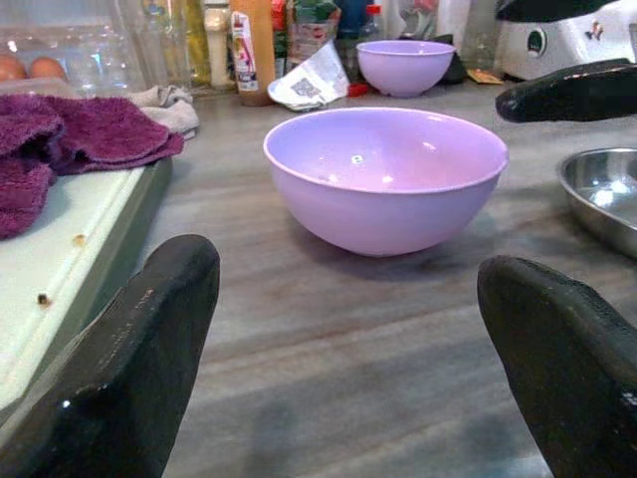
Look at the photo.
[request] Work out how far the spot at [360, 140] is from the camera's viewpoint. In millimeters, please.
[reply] 296 mm.
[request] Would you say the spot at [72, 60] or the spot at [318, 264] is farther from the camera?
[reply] The spot at [72, 60].
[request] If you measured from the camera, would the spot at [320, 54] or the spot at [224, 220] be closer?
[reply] The spot at [224, 220].
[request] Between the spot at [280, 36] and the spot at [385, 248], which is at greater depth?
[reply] The spot at [280, 36].
